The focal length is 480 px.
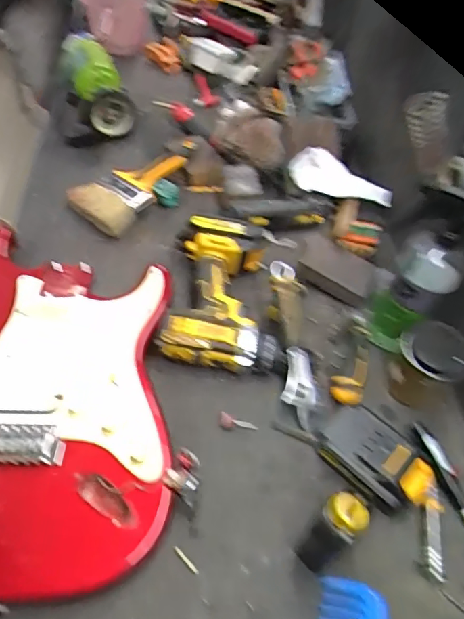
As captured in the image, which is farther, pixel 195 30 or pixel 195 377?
pixel 195 30

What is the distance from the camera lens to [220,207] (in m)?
0.723

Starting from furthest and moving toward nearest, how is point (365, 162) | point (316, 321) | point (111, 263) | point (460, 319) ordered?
point (365, 162)
point (111, 263)
point (316, 321)
point (460, 319)

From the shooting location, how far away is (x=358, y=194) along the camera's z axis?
2.527ft

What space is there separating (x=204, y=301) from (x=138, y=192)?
0.803 feet

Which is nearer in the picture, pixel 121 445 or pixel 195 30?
pixel 121 445

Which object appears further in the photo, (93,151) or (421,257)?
(93,151)

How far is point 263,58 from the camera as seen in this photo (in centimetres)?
107.1

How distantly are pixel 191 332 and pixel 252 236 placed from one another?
18.1 centimetres

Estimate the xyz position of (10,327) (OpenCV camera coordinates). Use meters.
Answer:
(-0.264, 0.021, 0.571)

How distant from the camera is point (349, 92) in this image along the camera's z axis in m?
0.909

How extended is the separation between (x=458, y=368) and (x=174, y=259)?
41.7cm

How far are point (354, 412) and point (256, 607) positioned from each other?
0.224 m

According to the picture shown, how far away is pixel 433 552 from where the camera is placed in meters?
0.471

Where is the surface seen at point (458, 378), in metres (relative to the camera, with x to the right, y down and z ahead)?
(0.249, 0.075, 0.526)

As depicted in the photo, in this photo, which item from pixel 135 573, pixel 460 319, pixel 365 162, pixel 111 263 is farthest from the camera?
pixel 365 162

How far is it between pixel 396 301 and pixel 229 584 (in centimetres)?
36.3

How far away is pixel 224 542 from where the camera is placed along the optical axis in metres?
0.483

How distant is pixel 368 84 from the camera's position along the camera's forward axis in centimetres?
87.0

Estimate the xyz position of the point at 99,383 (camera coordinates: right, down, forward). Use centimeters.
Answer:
(-14.6, 8.2, 52.7)

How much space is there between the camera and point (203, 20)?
1220 mm

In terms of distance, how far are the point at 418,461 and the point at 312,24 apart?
3.603 ft

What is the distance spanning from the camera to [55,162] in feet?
2.889
